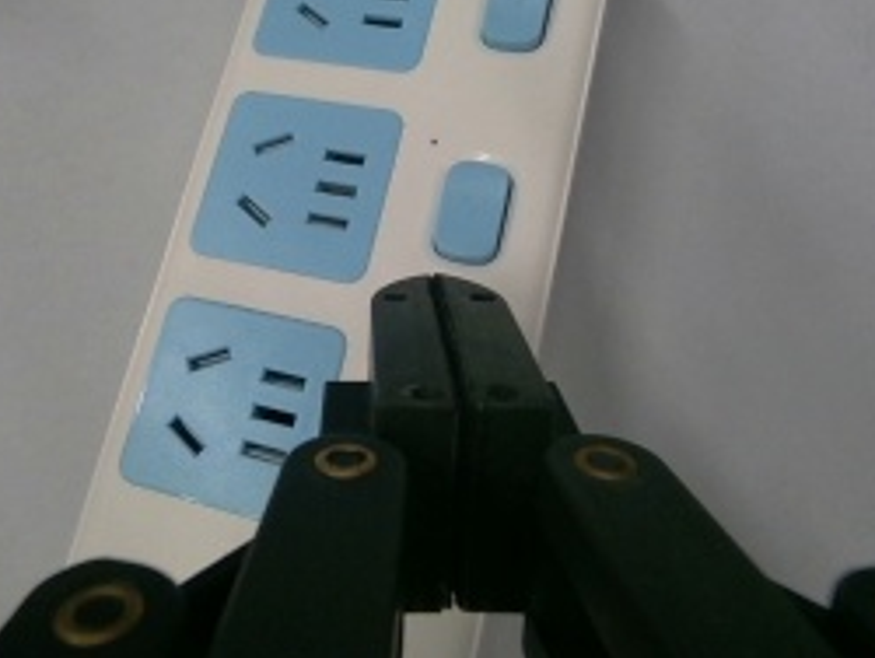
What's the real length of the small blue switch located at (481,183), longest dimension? About 1.8 centimetres
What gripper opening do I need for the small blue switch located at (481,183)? About 1.1 centimetres
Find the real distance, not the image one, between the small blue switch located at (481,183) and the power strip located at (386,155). About 1.8 centimetres
